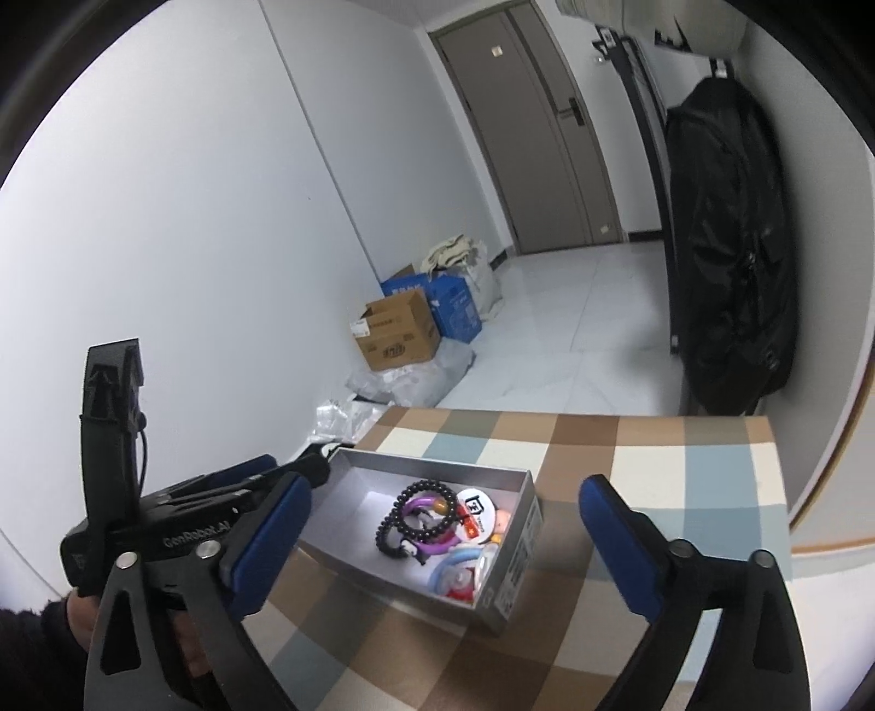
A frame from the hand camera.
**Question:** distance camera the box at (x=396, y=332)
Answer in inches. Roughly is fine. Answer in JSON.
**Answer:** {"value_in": 46}

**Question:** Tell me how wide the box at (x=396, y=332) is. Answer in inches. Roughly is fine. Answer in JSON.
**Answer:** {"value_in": 11}

